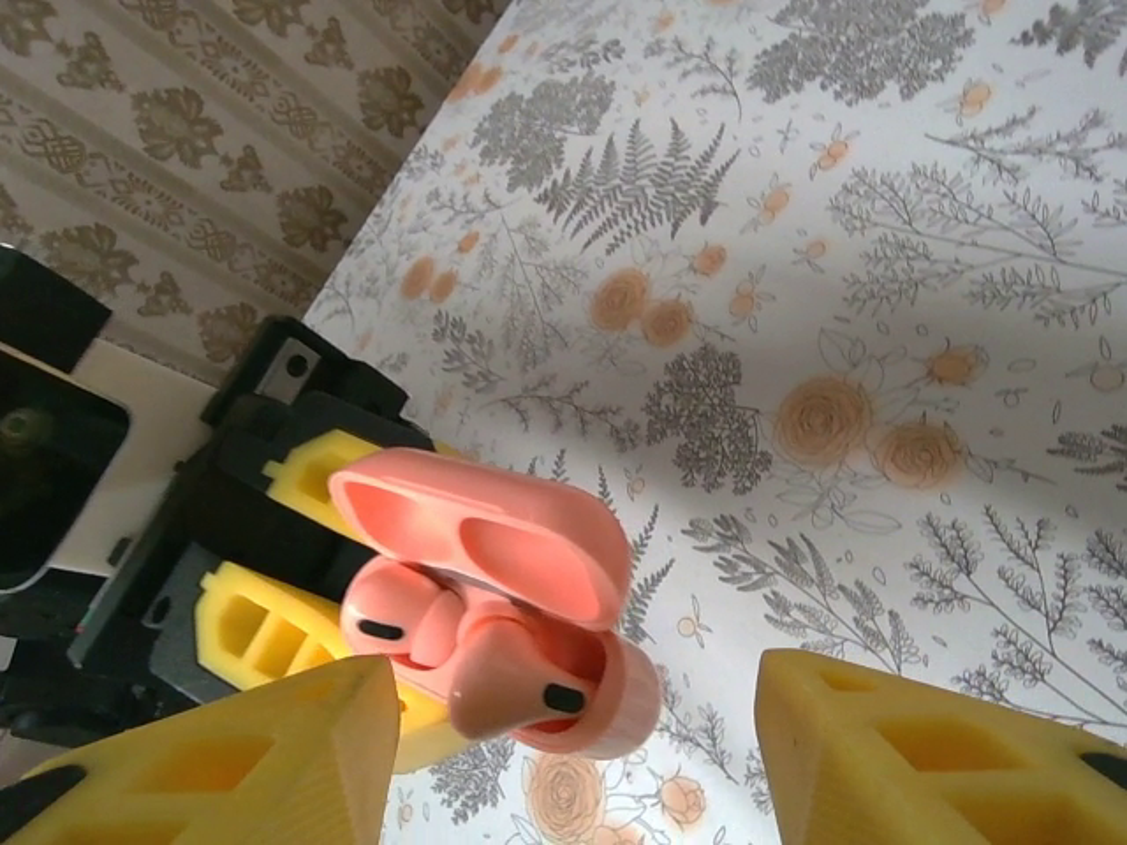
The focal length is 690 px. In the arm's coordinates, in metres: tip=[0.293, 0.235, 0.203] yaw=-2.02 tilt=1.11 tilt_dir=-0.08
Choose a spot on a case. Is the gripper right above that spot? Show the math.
Case: at (617, 696)
Spot straight below the gripper: (622, 695)
Error right in the picture ≈ -0.001 m
Error up in the picture ≈ 0.000 m
Picture right, in the arm's axes = (cos(yaw), sin(yaw)) = (cos(-2.02), sin(-2.02)) = (-0.434, -0.901)
Picture up, in the arm's axes = (-sin(yaw), cos(yaw)) = (0.901, -0.434)
Move = error right * picture right + error up * picture up = -0.001 * (-0.434, -0.901) + 0.000 * (0.901, -0.434) = (0.000, 0.001) m
Goal = tip + move = (0.293, 0.235) + (0.000, 0.001) = (0.293, 0.236) m
Length of the move = sqrt(0.000^2 + 0.001^2) = 0.001 m
Lined up (within 0.02 m)? 0.001 < 0.02, so yes
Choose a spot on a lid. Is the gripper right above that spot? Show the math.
Lid: at (493, 520)
Spot straight below the gripper: (622, 695)
Error right in the picture ≈ -0.006 m
Error up in the picture ≈ 0.022 m
Picture right, in the arm's axes = (cos(yaw), sin(yaw)) = (cos(-2.02), sin(-2.02)) = (-0.434, -0.901)
Picture up, in the arm's axes = (-sin(yaw), cos(yaw)) = (0.901, -0.434)
Move = error right * picture right + error up * picture up = -0.006 * (-0.434, -0.901) + 0.022 * (0.901, -0.434) = (0.022, -0.004) m
Goal = tip + move = (0.293, 0.235) + (0.022, -0.004) = (0.315, 0.231) m
Length of the move = sqrt(0.022^2 + (-0.004)^2) = 0.022 m
Lined up (within 0.02 m)? 0.022 >= 0.02, so no
